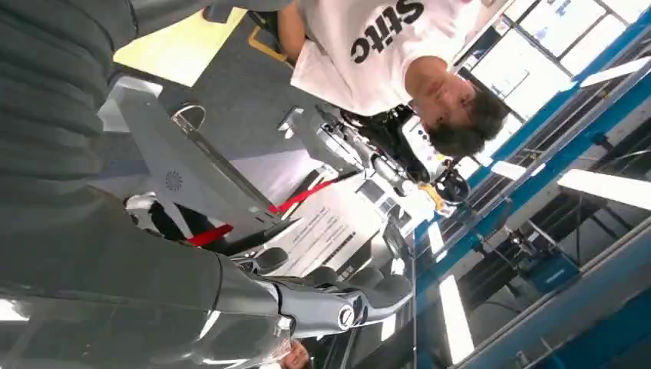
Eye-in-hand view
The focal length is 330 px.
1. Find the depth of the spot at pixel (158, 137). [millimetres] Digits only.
1504
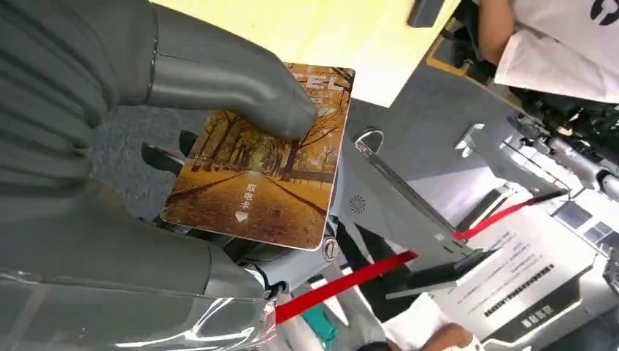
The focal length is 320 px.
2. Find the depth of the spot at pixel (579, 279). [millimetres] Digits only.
5778
